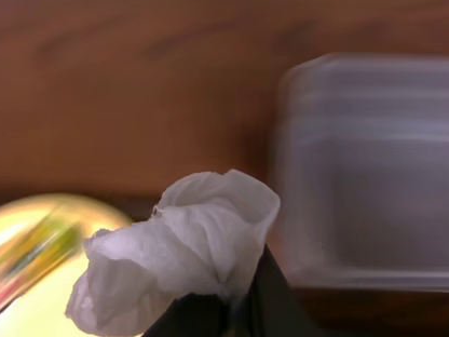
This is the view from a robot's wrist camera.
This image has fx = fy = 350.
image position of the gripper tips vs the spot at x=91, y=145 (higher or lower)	Lower.
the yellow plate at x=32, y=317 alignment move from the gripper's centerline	Left by 14 centimeters / down by 15 centimeters.
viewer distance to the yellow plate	25 centimeters.
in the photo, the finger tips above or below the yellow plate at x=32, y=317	Above.
